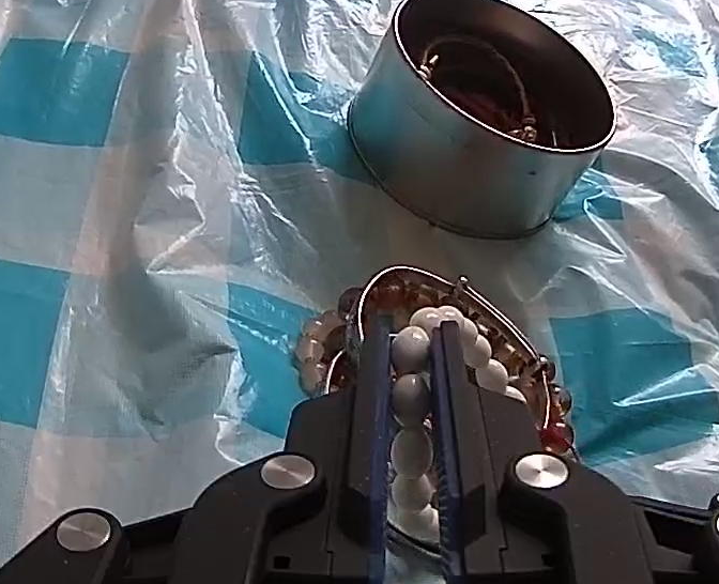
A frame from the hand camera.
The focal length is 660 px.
| lens-to-surface at 542,578 distance | 73 millimetres. |
| the surface at 19,381 range from camera | 161 millimetres. |
| more distant: the surface at 320,381 or the surface at 217,573 | The surface at 320,381. |
| the surface at 592,323 range from camera | 225 millimetres. |
| farther item, the surface at 500,217 vs the surface at 644,72 | The surface at 644,72. |
| the surface at 19,381 to the surface at 217,573 straight line | 120 millimetres. |
| Euclidean the surface at 500,217–the surface at 542,578 | 181 millimetres. |
